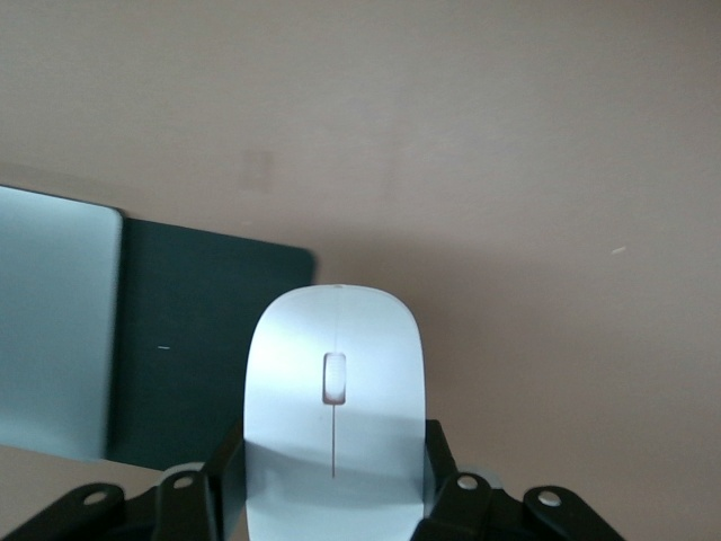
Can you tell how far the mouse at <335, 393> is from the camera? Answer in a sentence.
The distance between the lens and the mouse at <335, 393> is 5.5 in.
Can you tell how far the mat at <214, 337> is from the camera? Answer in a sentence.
The distance between the lens and the mat at <214, 337> is 13.4 in.
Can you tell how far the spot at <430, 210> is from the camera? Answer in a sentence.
The distance between the lens and the spot at <430, 210> is 12.4 in.
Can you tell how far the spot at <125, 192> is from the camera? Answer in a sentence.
The distance between the lens and the spot at <125, 192> is 12.8 in.
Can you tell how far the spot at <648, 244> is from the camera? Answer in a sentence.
The distance between the lens and the spot at <648, 244> is 12.1 in.
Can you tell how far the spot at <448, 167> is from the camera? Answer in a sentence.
The distance between the lens and the spot at <448, 167> is 12.1 in.
